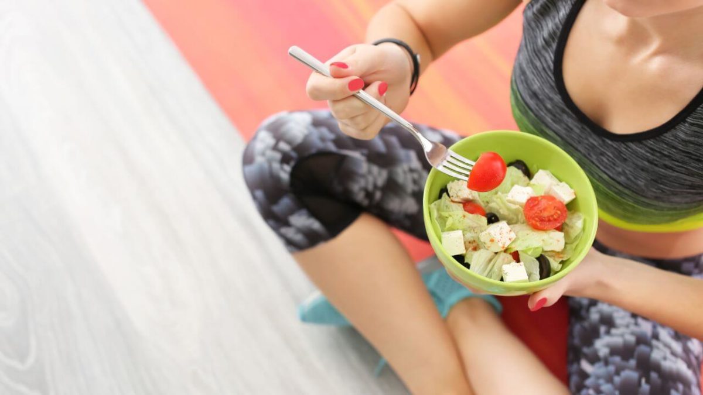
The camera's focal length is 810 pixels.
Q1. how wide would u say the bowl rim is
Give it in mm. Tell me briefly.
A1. The bowl rim: about 141mm.

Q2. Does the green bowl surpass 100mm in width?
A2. Yes

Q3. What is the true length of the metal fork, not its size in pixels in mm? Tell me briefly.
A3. Around 188mm long.

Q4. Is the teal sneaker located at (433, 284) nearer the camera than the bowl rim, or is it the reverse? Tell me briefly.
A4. The bowl rim is nearer the lens.

